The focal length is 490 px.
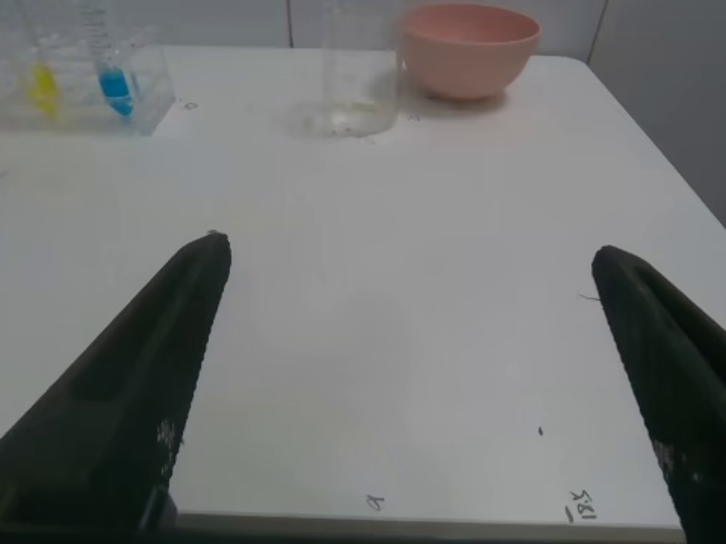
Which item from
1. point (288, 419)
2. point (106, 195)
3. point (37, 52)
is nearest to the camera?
point (288, 419)

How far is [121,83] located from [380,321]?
33.9 cm

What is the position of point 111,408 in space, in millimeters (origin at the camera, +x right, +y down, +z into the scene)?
(-38, 20, 73)

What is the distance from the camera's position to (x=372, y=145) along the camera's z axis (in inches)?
17.93

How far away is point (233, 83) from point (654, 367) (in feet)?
1.842

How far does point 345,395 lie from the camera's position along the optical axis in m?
0.257

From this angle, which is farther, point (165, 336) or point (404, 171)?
point (404, 171)

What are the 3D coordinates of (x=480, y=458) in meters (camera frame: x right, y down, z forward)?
(0.056, 0.088, 0.230)

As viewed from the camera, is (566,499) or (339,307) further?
(339,307)

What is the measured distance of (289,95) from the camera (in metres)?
0.538

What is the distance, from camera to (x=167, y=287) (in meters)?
0.097

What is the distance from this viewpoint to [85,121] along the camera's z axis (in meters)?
0.481

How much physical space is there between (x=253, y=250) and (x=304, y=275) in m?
0.046

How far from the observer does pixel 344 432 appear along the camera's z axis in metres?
0.240

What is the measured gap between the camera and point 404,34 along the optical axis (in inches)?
19.22

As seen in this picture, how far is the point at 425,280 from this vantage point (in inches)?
12.68

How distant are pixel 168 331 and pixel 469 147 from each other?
0.414 metres

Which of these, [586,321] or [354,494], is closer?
[354,494]

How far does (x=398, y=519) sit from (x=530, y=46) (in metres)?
0.442

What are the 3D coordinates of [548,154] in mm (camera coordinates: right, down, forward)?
(171, -108, 450)

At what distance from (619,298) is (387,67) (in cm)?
53.0

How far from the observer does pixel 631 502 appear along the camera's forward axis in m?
0.215

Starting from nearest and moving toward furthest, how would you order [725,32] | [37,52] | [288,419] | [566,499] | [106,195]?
[566,499]
[288,419]
[106,195]
[37,52]
[725,32]
